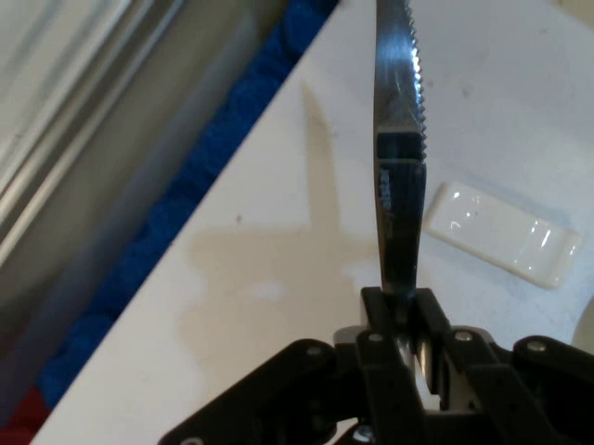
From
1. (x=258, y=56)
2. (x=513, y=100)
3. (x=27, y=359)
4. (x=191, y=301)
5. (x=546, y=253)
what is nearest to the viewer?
(x=546, y=253)

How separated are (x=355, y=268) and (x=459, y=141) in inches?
3.78

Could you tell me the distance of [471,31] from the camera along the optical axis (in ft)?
1.092

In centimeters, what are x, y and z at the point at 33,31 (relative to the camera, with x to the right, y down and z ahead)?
(-18.5, -13.4, 39.9)

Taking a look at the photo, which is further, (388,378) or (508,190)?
(508,190)

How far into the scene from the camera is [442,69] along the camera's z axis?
33.4 cm

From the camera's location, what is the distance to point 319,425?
13.4 centimetres

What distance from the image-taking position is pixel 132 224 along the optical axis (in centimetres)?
73.3

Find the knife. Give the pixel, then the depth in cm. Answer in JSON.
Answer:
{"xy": [399, 166], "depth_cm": 15.1}

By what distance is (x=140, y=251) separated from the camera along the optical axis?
616 mm

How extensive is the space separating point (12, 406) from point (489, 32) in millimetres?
658

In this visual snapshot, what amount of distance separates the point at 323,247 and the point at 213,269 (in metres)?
0.070

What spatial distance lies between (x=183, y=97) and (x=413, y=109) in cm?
57.8

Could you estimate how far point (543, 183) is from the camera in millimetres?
315

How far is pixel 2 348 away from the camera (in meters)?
0.640

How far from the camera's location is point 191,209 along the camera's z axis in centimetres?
61.1

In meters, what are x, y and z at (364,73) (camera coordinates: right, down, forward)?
(0.041, -0.091, 0.344)

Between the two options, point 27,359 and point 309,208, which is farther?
point 27,359
